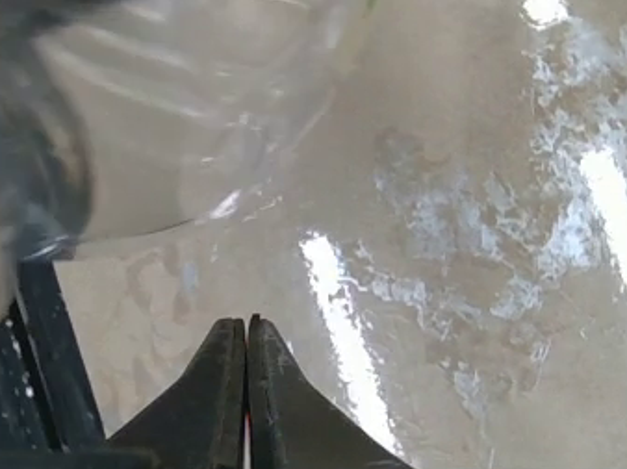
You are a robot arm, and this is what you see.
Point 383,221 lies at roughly 329mm from the camera.
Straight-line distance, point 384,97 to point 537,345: 125mm.
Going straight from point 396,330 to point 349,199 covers 62mm.
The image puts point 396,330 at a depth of 328mm.
